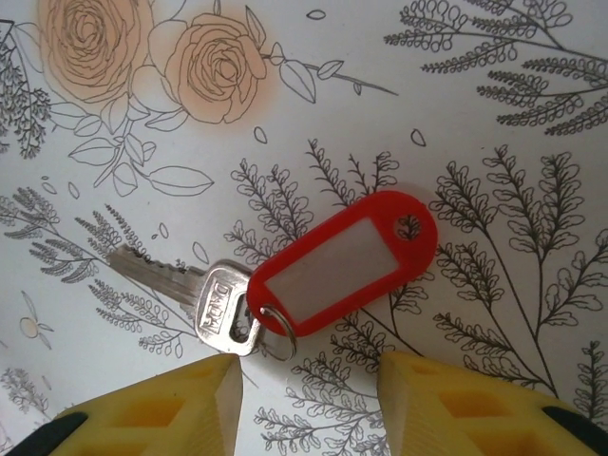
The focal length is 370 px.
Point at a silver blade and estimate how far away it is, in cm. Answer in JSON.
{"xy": [178, 284], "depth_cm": 10.6}
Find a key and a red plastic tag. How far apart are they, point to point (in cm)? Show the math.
Key: pixel (214, 292), depth ≈ 10.3 cm
Red plastic tag: pixel (376, 244), depth ≈ 8.4 cm
Gap across the image ≈ 4.4 cm
Depth gap = 10.3 - 8.4 = 1.9 cm
Straight-line distance = sqrt(gap across the image^2 + depth gap^2) = sqrt(4.4^2 + 1.9^2) = 4.8 cm
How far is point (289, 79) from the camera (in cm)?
8.8
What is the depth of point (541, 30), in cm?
7.1
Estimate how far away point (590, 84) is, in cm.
7.0
